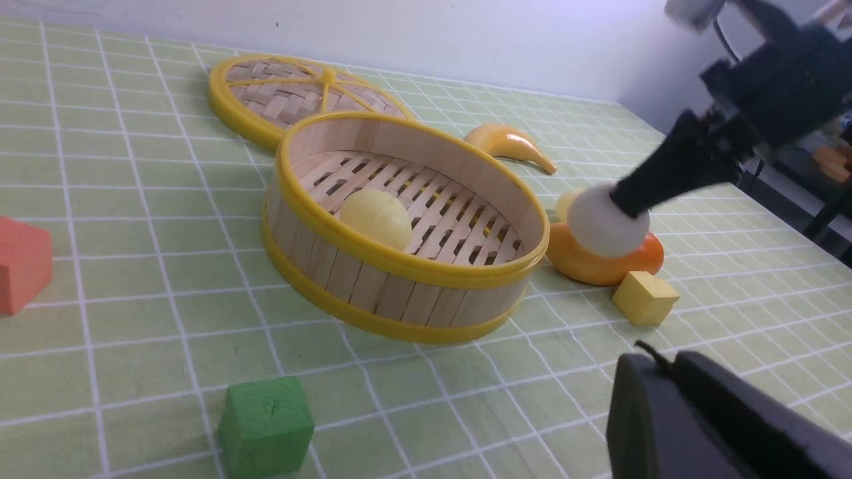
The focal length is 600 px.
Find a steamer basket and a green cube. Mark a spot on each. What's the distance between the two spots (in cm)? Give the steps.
Steamer basket: at (433, 293), depth ≈ 38.8 cm
Green cube: at (267, 423), depth ≈ 28.5 cm
Difference in the image plane ≈ 9.5 cm
Depth difference = 38.8 - 28.5 = 10.3 cm
Straight-line distance = √(difference in the image plane² + depth difference²) = √(9.5² + 10.3²) = 14.0 cm
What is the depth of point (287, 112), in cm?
56.5
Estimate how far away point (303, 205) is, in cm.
38.9
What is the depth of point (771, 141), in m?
0.338
